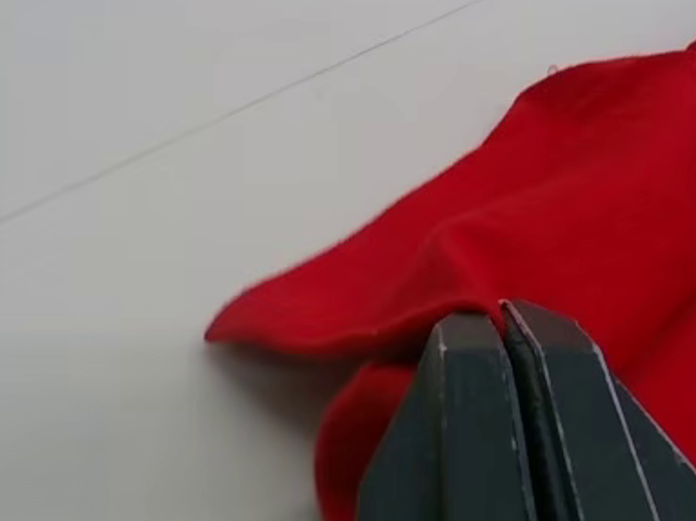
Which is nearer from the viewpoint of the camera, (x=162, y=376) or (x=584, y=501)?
(x=584, y=501)

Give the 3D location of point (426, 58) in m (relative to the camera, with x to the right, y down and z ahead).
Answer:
(0.028, -0.073, 0.259)

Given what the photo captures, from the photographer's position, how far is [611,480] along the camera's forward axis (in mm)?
59

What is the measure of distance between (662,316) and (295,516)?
7.7cm

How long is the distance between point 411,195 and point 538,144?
0.038 meters

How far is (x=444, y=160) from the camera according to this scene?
0.685 ft

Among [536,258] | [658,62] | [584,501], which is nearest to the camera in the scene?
[584,501]

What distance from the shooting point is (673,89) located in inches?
7.00

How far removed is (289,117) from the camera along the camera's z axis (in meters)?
0.228

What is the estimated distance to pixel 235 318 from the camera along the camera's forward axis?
145mm

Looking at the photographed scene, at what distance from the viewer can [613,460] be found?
6.0 cm

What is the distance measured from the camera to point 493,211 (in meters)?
0.130

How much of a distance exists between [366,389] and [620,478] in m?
0.052

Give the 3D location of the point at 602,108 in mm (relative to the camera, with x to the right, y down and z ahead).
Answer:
(67, -40, 183)

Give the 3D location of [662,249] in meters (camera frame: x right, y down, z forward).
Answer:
(0.064, -0.002, 0.140)

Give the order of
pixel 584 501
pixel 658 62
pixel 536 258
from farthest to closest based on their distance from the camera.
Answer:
pixel 658 62 → pixel 536 258 → pixel 584 501

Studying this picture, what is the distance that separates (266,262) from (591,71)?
0.102 m

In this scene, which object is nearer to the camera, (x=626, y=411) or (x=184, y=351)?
(x=626, y=411)

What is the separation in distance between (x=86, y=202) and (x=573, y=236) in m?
0.128

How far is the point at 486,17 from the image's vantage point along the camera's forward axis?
0.288 metres

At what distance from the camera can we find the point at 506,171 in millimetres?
170
